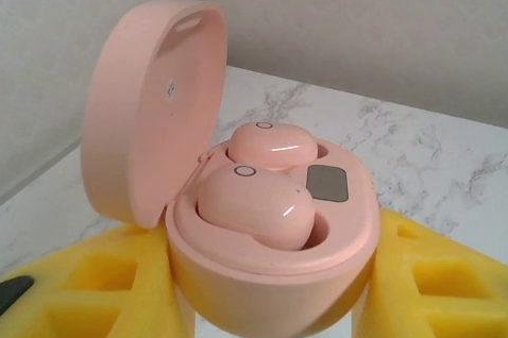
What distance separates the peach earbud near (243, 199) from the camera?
0.069 metres
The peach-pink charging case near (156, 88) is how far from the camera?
0.075 metres
